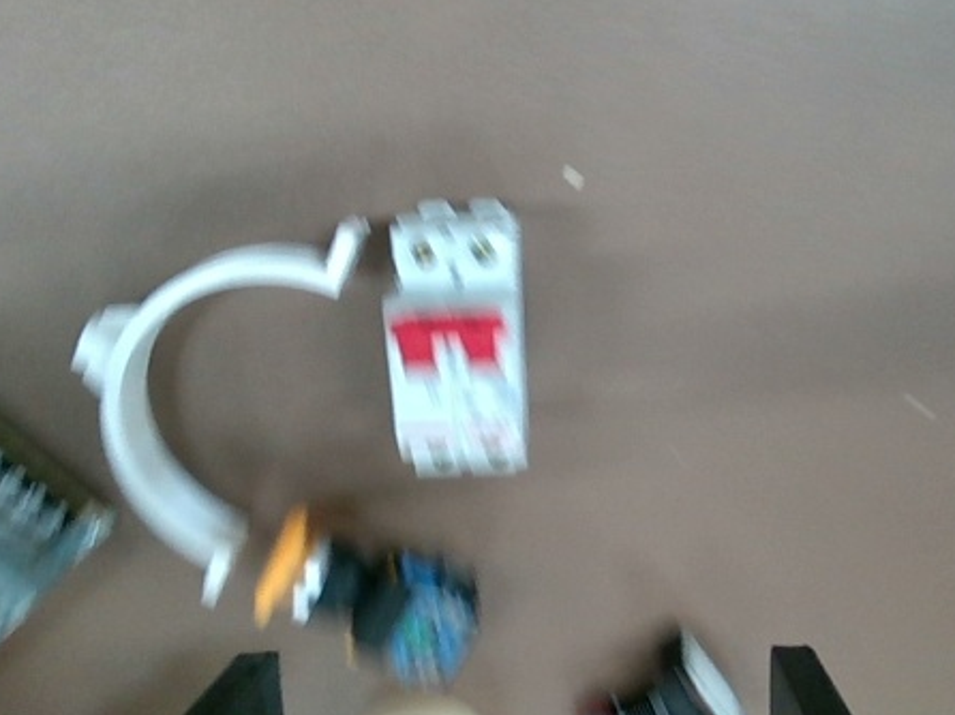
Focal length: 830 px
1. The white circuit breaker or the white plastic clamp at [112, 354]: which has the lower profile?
white plastic clamp
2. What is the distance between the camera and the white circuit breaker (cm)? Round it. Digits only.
23
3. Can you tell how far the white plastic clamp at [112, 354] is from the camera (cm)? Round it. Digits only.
28
